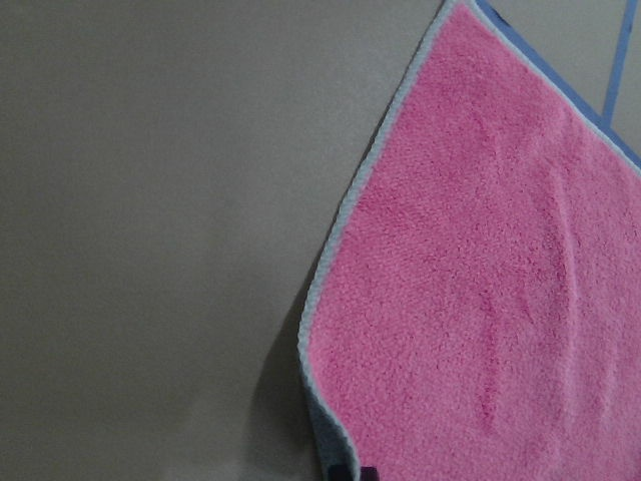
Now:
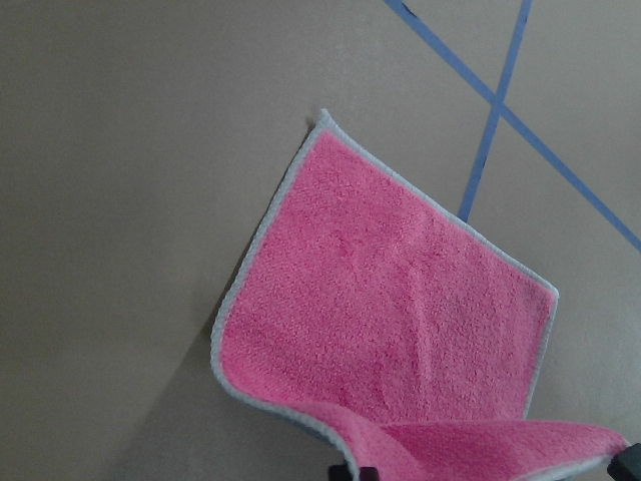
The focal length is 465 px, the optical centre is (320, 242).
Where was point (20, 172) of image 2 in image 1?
[17, 236]
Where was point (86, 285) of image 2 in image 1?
[103, 385]
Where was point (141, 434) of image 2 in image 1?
out of view
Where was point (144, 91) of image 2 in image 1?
[183, 122]
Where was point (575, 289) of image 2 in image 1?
out of view
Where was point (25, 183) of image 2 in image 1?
[23, 250]
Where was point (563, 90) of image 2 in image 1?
out of view
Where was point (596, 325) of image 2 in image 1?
out of view
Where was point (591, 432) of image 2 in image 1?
out of view
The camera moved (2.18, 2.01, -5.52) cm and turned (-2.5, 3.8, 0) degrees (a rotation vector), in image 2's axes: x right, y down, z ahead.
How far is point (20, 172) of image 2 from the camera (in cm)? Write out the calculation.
In image 1: (17, 236)
Lens distortion: small
Corrected for the turn = (17, 236) rotated by (2.5, -3.8, 0) degrees = (-30, 215)
Disparity in x = -30 - 20 = -50 px
Pixels from centre = -30 - 320 = -350 px
Depth = (focal length * move right - pixels from centre * move ahead) / disparity = (465 * 2.18 - (-350) * (-5.52)) / (-50) = (1013.7 - 1932) / (-50) = -918.3 / (-50) = 18.4 cm
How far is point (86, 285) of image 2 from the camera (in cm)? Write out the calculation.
In image 1: (103, 385)
Lens distortion: small
Corrected for the turn = (103, 385) rotated by (2.5, -3.8, 0) degrees = (67, 368)
Disparity in y = 368 - 285 = 83 px
Pixels from centre = 368 - 242 = 126 px
Depth = (focal length * move down - pixels from centre * move ahead) / disparity = (465 * 2.01 - 126 * (-5.52)) / 83 = (934.65 - (-695.52)) / 83 = 1630.17 / 83 = 19.6 cm
